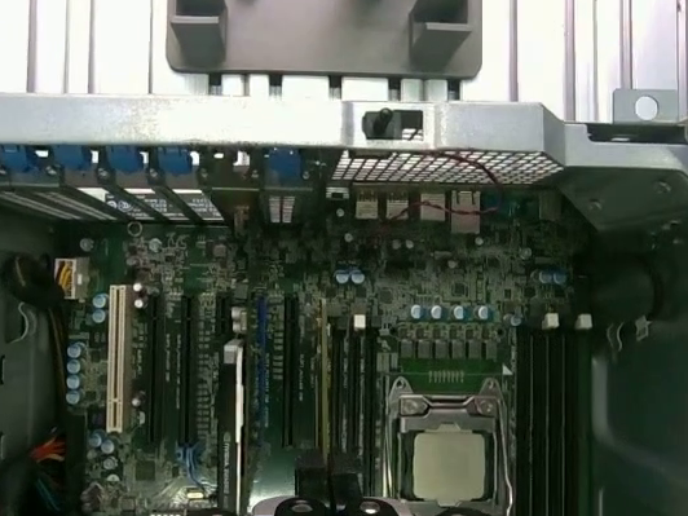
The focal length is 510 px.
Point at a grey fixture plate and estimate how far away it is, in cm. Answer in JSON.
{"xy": [311, 20], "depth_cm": 33.4}
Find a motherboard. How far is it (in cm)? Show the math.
Pixel: (360, 336)
Endpoints: (67, 384), (558, 350)
Apparent size = sqrt((558 - 67)^2 + (384 - 350)^2) = 492 px
Physical size ≈ 29.6 cm
Distance = focal length * physical size / apparent size = 510 * 29.6 / 492 = 30.7 cm
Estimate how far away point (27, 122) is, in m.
0.16
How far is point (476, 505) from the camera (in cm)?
30.5
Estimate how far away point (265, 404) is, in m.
0.31
